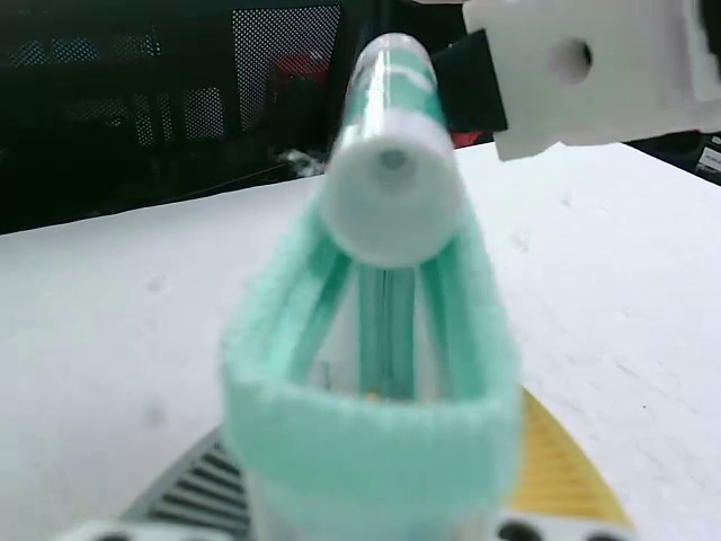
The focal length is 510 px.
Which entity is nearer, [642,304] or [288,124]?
[642,304]

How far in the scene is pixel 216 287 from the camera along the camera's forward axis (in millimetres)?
392

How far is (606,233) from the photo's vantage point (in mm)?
485

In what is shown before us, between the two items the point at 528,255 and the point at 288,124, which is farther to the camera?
the point at 288,124

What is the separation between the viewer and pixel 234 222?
1.530 ft

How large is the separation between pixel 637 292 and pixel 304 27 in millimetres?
433

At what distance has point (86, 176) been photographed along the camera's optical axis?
58.0 cm

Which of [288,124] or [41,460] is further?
[288,124]

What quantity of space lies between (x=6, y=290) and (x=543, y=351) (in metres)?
0.393

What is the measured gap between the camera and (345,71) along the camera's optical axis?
0.641 metres

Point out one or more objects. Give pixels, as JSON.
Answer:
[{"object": "pouch", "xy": [372, 452]}]

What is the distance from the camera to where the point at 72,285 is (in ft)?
1.264

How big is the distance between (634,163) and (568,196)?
14.0 centimetres

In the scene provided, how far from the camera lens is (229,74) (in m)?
0.568

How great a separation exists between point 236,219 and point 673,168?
1.685ft

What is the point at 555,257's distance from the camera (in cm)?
44.9

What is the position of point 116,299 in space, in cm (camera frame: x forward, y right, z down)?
(37.6, -17.9, 1.9)

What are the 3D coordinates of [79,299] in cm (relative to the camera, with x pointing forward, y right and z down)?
(37.4, -20.5, 1.9)
